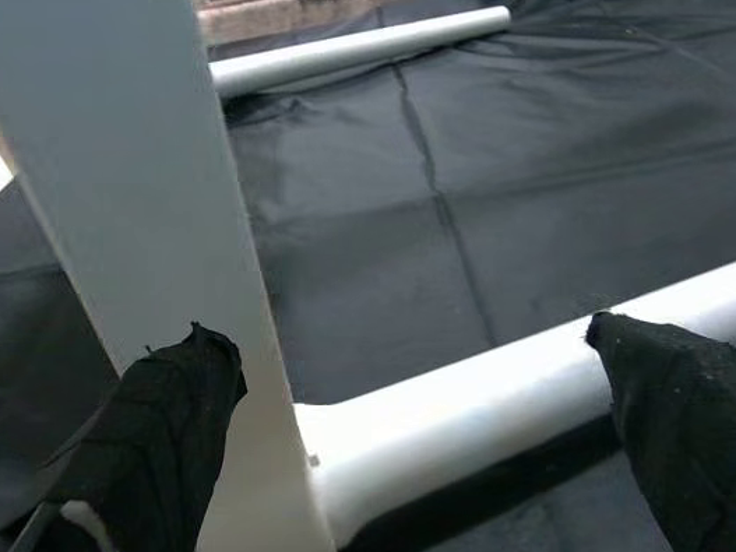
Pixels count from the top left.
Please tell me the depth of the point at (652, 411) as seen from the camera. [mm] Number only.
84
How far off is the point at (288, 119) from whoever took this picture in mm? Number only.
509
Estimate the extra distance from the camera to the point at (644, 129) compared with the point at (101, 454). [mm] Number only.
312
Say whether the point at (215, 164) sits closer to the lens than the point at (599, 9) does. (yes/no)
Yes.
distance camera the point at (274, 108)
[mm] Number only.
533
